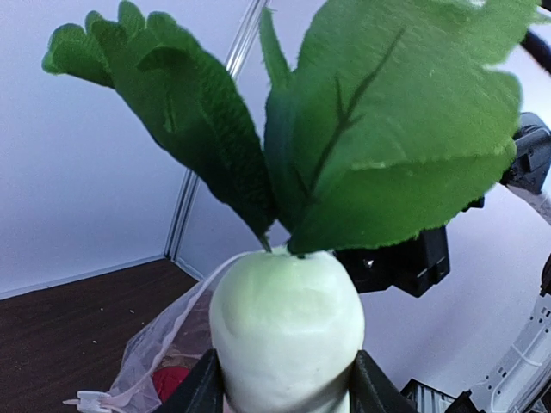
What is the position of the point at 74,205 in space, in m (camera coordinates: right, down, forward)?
(-0.392, -0.019, 0.449)

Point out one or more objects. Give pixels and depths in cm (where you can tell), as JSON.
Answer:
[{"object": "white radish", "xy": [288, 327], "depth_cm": 7.0}, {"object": "clear zip-top bag", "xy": [164, 353]}]

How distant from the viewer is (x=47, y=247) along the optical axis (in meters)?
0.42

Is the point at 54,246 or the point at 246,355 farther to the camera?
the point at 54,246

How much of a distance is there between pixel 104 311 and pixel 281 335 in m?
0.51

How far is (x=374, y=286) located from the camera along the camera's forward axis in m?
0.17

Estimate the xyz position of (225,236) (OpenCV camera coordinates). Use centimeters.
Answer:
(-14.3, 5.2, 70.9)

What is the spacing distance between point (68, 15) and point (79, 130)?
0.20 meters

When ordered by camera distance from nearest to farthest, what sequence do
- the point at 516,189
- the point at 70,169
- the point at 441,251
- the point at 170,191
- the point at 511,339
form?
the point at 441,251, the point at 516,189, the point at 70,169, the point at 511,339, the point at 170,191

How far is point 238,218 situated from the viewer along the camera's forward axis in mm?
692

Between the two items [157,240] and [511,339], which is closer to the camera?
[511,339]

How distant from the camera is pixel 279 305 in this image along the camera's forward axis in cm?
7.2

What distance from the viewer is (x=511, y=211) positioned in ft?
1.53

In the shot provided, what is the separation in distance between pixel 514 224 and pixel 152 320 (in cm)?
73.2

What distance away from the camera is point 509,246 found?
0.47 meters

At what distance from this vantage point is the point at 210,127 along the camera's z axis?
6.1 centimetres

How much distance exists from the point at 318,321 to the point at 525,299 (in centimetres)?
66.0

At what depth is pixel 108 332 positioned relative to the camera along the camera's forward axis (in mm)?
401
